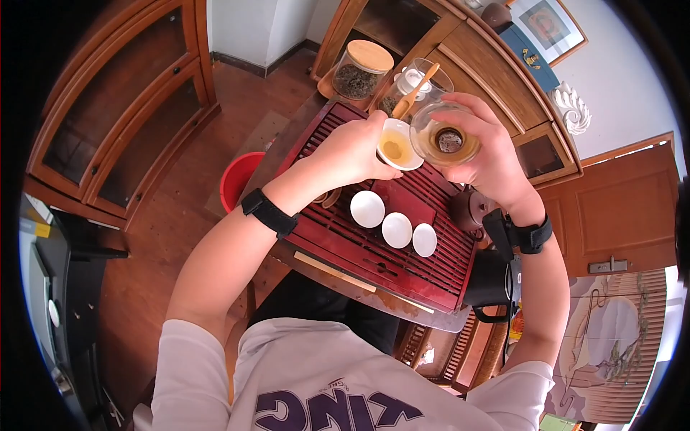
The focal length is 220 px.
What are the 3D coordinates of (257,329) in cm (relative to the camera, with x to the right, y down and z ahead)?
(-20.6, 20.5, 40.1)

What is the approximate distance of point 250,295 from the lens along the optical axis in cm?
77.8

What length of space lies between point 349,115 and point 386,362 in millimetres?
458

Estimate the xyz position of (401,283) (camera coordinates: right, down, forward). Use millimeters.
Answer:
(79, 86, 365)

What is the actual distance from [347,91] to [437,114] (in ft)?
0.89

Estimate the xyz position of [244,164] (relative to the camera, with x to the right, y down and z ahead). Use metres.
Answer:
(-0.329, -0.204, 0.579)

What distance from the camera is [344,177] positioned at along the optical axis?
0.23 m

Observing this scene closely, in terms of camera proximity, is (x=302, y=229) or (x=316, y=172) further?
(x=302, y=229)

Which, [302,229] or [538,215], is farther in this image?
[302,229]

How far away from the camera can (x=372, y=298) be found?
1.307ft

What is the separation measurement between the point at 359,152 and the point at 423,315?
363mm

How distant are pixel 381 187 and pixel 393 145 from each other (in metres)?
0.09

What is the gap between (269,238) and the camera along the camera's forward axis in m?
0.21

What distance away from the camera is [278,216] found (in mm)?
207

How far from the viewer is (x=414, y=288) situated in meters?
0.37

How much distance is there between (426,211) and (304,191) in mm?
265

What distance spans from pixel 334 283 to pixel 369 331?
0.20 metres

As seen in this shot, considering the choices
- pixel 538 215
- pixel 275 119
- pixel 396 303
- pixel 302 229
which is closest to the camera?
pixel 538 215

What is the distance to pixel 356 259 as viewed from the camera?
338mm

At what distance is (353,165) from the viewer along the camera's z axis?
23.1 centimetres

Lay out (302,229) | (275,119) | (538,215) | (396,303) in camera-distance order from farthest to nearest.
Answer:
(275,119) > (396,303) > (302,229) > (538,215)

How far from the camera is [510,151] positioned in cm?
17.6
